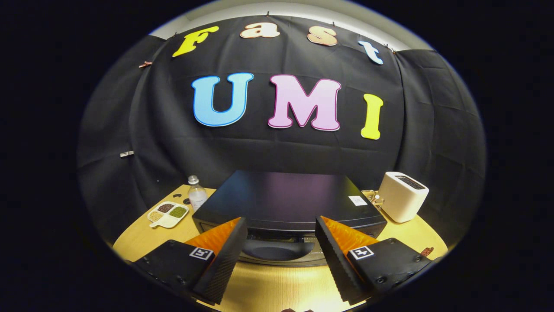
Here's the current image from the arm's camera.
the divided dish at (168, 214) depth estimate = 35 cm.
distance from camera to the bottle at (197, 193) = 32 cm.
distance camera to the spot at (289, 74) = 59 cm.
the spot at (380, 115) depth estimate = 68 cm.
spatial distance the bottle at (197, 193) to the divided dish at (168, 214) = 22 cm.
